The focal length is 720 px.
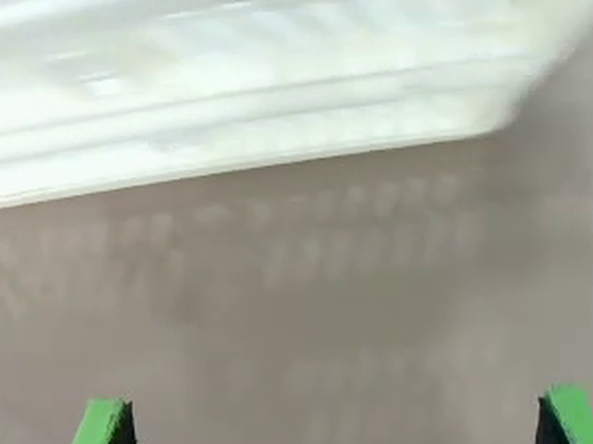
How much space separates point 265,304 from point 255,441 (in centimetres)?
5.0

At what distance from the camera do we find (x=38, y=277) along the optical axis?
10.43 inches

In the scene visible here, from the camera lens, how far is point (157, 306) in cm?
26.1

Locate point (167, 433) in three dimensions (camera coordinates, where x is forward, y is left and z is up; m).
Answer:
(0.257, 0.049, -0.078)

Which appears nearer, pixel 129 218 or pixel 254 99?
pixel 254 99

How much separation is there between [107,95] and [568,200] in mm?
173

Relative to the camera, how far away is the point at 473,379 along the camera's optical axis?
0.250m

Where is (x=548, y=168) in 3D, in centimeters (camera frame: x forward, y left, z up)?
(25.4, -9.3, 2.0)

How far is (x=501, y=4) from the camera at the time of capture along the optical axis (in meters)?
0.139

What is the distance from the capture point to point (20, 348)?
0.263 m

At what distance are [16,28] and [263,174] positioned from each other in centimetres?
16.2

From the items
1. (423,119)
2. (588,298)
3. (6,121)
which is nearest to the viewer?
(6,121)

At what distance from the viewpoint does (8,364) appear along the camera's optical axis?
10.36 inches

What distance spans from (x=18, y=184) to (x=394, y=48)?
0.493 ft

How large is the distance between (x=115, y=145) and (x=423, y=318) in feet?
0.403

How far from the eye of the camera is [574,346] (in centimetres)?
24.8

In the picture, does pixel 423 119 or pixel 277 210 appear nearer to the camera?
pixel 423 119

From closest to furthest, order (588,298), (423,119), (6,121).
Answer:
(6,121), (423,119), (588,298)

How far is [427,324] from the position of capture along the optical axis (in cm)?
25.3

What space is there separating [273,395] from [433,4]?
16.2 centimetres

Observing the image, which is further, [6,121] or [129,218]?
[129,218]

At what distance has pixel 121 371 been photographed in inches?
10.22

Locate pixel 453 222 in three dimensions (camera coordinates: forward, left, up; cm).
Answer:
(25.6, -5.7, 0.0)
